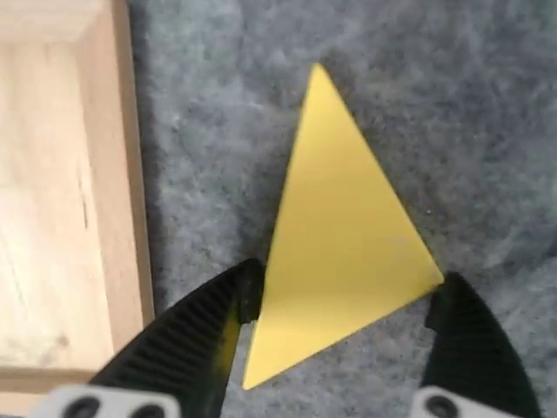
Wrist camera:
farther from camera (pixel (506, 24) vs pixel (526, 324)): pixel (526, 324)
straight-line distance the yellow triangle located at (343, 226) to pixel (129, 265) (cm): 5.9
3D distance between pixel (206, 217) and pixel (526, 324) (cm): 10.2
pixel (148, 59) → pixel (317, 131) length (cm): 4.6
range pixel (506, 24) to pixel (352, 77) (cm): 3.7
